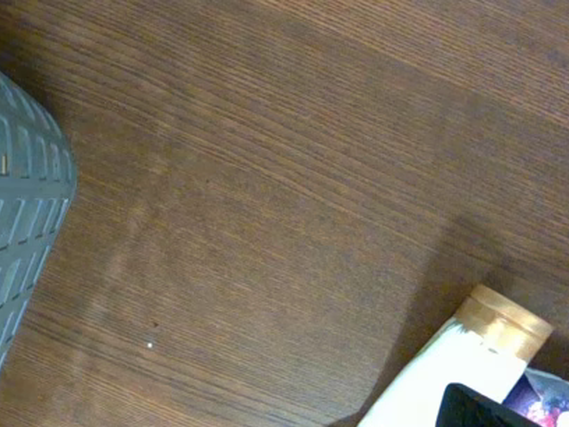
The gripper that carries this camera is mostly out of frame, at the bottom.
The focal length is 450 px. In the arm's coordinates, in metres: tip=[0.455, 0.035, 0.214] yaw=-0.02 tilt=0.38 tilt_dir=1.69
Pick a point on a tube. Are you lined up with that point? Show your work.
Tube: at (477, 353)
Spot straight below the gripper: (234, 275)
Offset right in the image ≈ 0.147 m
Offset up in the image ≈ -0.038 m
Image right, in the arm's axes = (cos(yaw), sin(yaw)) = (cos(-0.02), sin(-0.02)) = (1.000, -0.020)
Image up, in the arm's axes = (-sin(yaw), cos(yaw)) = (0.020, 1.000)
Move = offset right × image right + offset up × image up = 0.147 × (1.000, -0.020) + (-0.038) × (0.020, 1.000) = (0.146, -0.041) m
Goal = tip + move = (0.455, 0.035) + (0.146, -0.041) = (0.601, -0.006) m
Distance to move = √(0.146² + (-0.041)²) = 0.152 m
Lined up (within 0.02 m)? 0.152 ≥ 0.02, so no
